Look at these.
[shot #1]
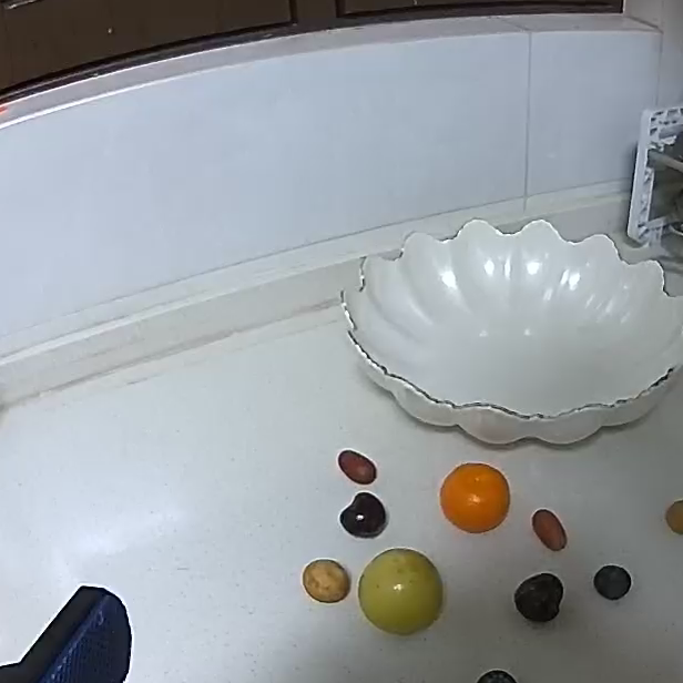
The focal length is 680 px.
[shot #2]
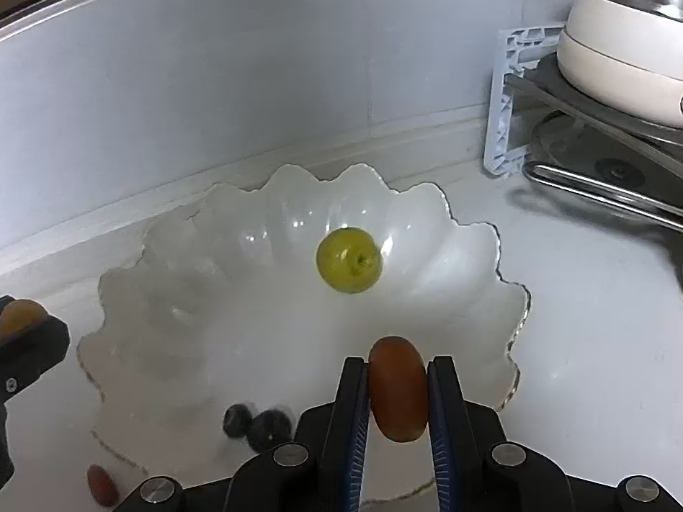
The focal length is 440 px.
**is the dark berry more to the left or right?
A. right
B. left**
B

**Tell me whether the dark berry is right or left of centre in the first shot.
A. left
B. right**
B

